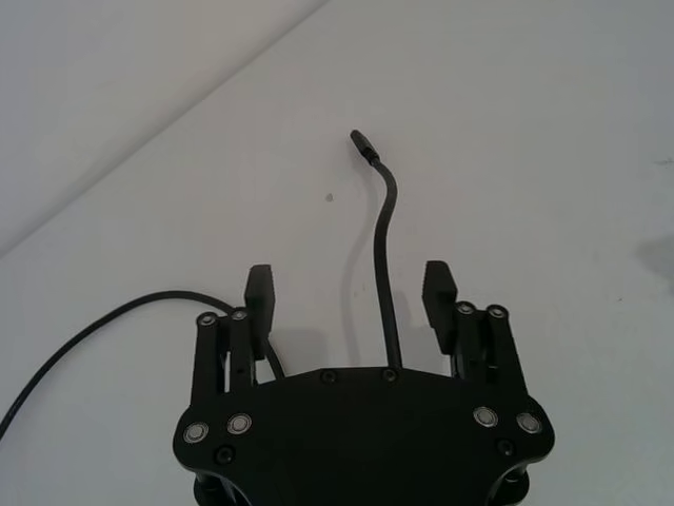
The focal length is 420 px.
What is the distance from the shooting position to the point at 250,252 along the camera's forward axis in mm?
257

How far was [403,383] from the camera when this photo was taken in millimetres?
110

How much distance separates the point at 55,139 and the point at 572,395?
1.265 feet

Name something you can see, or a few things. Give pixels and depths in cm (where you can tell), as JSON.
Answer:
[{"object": "tabletop", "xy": [548, 159], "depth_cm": 21.2}, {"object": "cable", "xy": [381, 244]}]

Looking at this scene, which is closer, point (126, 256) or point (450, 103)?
point (450, 103)

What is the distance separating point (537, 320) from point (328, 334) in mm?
98

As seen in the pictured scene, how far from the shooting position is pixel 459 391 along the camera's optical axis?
4.21 inches

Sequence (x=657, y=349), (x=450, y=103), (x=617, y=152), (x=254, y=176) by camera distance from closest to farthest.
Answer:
(x=657, y=349), (x=617, y=152), (x=450, y=103), (x=254, y=176)

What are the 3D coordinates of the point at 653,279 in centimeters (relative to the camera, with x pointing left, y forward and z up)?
(-13.1, 17.0, -0.9)

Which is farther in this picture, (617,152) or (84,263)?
(84,263)

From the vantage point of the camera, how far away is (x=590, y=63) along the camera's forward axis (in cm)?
22.8

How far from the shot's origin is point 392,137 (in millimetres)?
257

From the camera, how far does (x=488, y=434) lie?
0.096 m

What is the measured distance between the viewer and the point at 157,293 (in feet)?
0.877

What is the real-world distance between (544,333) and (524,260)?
0.035 meters

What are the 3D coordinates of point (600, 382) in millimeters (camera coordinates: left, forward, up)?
(-103, 161, -49)

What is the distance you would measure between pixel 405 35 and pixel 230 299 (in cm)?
22.1

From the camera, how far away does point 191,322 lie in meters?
0.249
